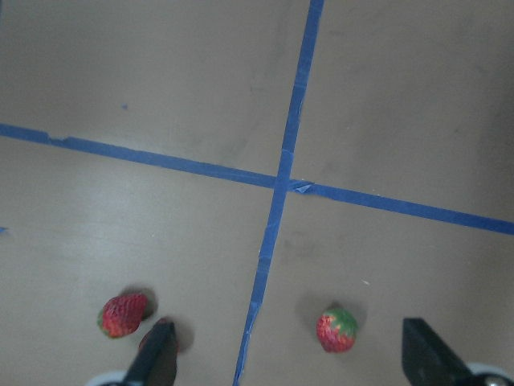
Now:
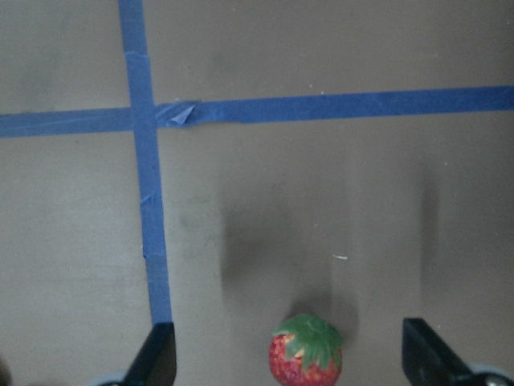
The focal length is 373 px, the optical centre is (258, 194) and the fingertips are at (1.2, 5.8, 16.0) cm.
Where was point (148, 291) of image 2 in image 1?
[255, 276]
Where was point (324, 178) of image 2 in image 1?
[368, 239]
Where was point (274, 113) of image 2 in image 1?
[350, 198]
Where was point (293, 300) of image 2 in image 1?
[334, 299]
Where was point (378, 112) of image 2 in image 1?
[404, 211]
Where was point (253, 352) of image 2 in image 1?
[303, 324]
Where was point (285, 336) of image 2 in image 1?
[330, 316]
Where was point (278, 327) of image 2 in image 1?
[325, 312]
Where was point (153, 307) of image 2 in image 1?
[255, 285]
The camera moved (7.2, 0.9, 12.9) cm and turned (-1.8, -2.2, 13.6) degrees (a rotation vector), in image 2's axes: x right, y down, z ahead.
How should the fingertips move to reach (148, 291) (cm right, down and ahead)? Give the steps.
Same point in image 1: (255, 276)
Lens distortion: small
Corrected for the turn = (255, 276) rotated by (1.8, 2.2, -13.6) degrees = (287, 261)
Disparity in x = 287 - 148 = 139 px
Pixels from centre = 287 - 258 = 29 px
Depth = (focal length · move right - pixels from centre · move ahead) / disparity = (373 · 7.2 - 29 · 12.9) / 139 = (2685.6 - 374.1) / 139 = 2311.5 / 139 = 16.6 cm
Right of the camera = (x - centre x) · depth / focal length = (148 - 258) · 16.6 / 373 = -4.9 cm
Down from the camera = (y - centre y) · depth / focal length = (291 - 194) · 16.6 / 373 = 4.3 cm
From the fingertips = (right, down, depth) - fingertips = (-4.9, 4.3, 16.6) - (1.2, 5.8, 16.0) = (-6.1, -1.5, 0.6) cm
Between the fingers? no
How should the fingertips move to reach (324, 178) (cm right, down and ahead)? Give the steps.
Same point in image 1: (368, 239)
Lens distortion: small
Corrected for the turn = (368, 239) rotated by (1.8, 2.2, -13.6) degrees = (390, 199)
Disparity in x = 390 - 324 = 66 px
Pixels from centre = 390 - 258 = 132 px
Depth = (focal length · move right - pixels from centre · move ahead) / disparity = (373 · 7.2 - 132 · 12.9) / 66 = (2685.6 - 1702.8) / 66 = 982.8 / 66 = 14.9 cm
Right of the camera = (x - centre x) · depth / focal length = (324 - 258) · 14.9 / 373 = 2.6 cm
Down from the camera = (y - centre y) · depth / focal length = (178 - 194) · 14.9 / 373 = -0.6 cm
From the fingertips = (right, down, depth) - fingertips = (2.6, -0.6, 14.9) - (1.2, 5.8, 16.0) = (1.4, -6.4, -1.1) cm
Between the fingers? no
